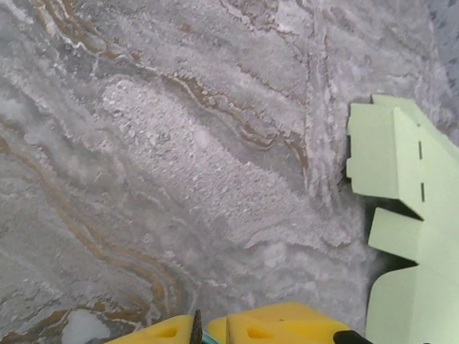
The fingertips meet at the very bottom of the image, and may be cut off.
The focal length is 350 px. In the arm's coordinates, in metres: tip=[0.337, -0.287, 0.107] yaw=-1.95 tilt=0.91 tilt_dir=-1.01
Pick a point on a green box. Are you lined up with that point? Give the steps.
Green box: at (423, 247)
Going straight down, the gripper lands at: (94, 316)
Error right in the picture ~ 0.278 m
Error up in the picture ~ 0.048 m
Picture right, in the arm's axes = (cos(yaw), sin(yaw)) = (cos(-1.95), sin(-1.95)) = (-0.370, -0.929)
Picture up, in the arm's axes = (-sin(yaw), cos(yaw)) = (0.929, -0.370)
Move = error right * picture right + error up * picture up = 0.278 * (-0.370, -0.929) + 0.048 * (0.929, -0.370) = (-0.058, -0.276) m
Target = tip + move = (0.337, -0.287) + (-0.058, -0.276) = (0.279, -0.563) m
Length of the move = sqrt((-0.058)**2 + (-0.276)**2) = 0.282 m
Lined up (within 0.02 m)? 0.282 >= 0.02, so no
